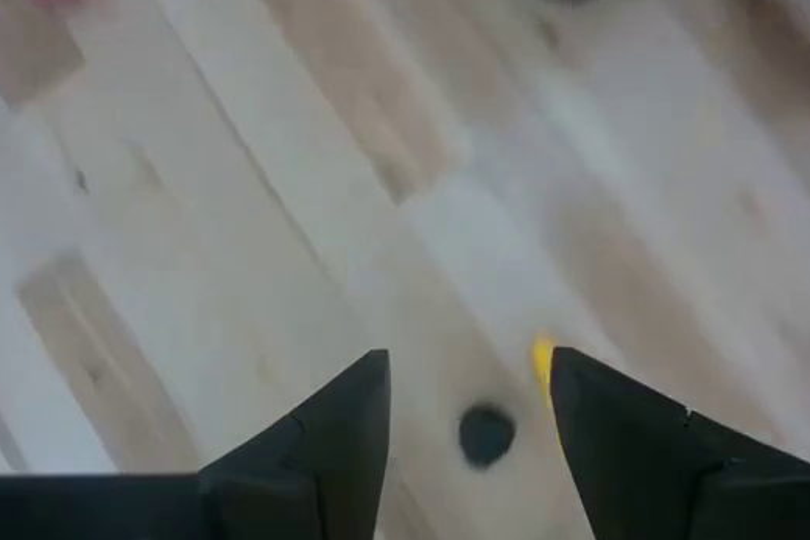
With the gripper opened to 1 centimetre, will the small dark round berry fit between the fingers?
No
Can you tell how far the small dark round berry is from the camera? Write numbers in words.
Twenty-two centimetres
